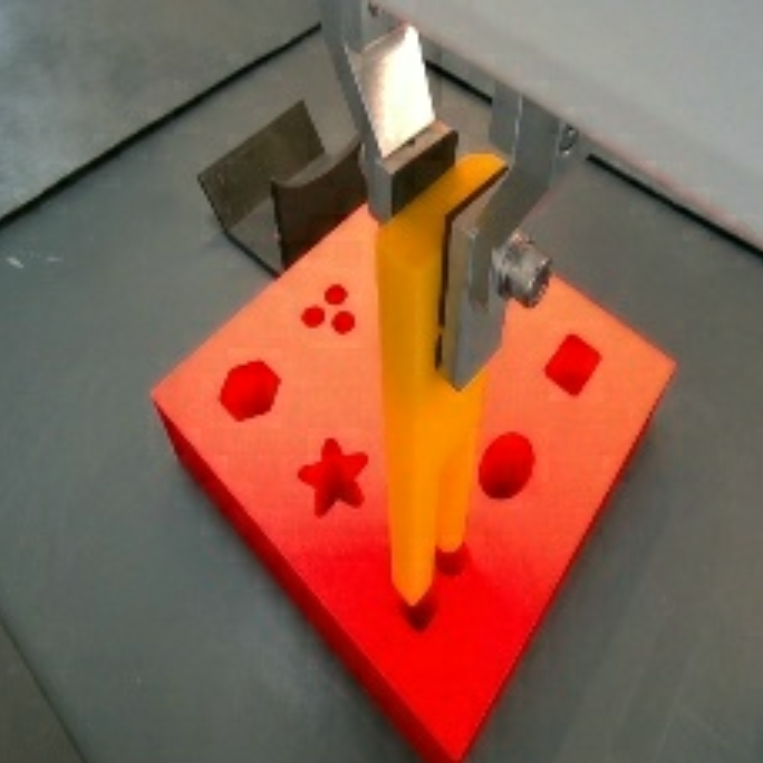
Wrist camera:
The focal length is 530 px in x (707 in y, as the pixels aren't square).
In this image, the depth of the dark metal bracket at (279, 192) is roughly 369 mm.
